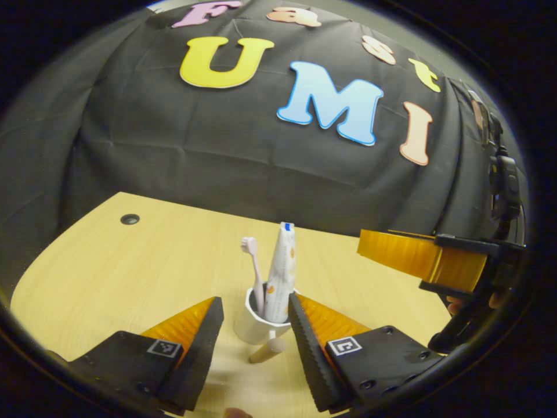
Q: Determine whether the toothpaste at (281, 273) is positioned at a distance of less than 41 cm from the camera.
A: Yep
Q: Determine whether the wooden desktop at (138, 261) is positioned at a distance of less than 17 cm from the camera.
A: Nope
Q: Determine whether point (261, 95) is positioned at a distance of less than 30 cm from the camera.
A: Nope
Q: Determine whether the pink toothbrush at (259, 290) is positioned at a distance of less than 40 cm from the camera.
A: Yep
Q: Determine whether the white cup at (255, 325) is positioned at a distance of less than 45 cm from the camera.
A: Yep
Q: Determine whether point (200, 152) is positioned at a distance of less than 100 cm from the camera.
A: Yep
